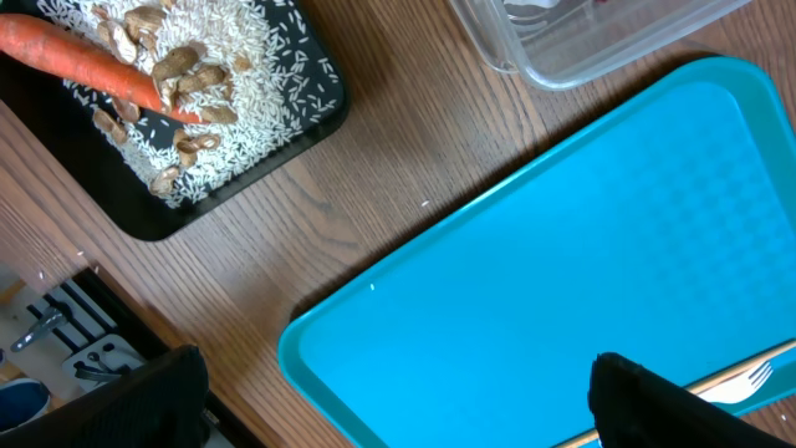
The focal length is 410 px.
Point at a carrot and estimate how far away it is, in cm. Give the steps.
Position in the image: (34, 41)
Endpoints: (74, 81), (89, 44)
Size in pixels = √((89 - 74)² + (81 - 44)²) = 40 px
Real size ≈ 2.5 cm
Depth = focal length · real size / size in pixels = 410 · 2.5 / 40 = 25.6 cm
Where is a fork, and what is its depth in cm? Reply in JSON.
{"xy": [739, 387], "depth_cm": 35.0}
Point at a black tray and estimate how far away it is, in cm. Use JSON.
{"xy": [34, 93], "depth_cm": 27.3}
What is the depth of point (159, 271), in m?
0.331
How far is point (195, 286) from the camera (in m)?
0.335
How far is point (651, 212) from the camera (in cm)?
30.3
